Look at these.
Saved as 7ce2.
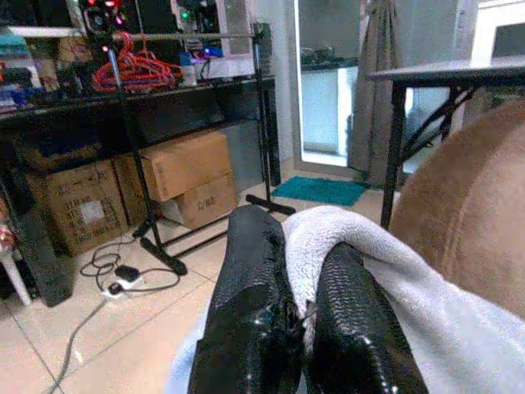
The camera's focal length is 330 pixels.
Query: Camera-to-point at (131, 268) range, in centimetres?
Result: about 117.0cm
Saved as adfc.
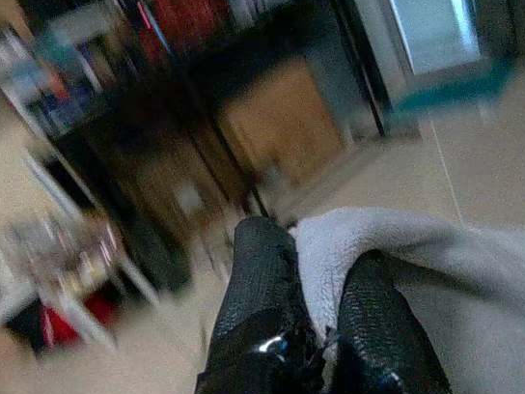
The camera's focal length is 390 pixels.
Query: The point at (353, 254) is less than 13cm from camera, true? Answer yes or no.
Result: yes
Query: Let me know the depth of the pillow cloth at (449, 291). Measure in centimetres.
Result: about 9.2cm
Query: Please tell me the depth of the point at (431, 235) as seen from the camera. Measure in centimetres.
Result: about 8.6cm
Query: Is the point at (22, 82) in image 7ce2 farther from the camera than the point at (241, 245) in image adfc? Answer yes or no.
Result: yes
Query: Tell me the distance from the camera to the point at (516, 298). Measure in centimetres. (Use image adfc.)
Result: about 9.4cm
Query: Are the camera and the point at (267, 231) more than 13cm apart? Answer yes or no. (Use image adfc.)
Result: no
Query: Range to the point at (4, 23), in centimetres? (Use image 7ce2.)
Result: about 128.4cm
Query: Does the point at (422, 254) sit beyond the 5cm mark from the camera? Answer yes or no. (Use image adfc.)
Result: yes
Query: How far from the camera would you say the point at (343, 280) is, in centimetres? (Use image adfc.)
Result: about 6.6cm
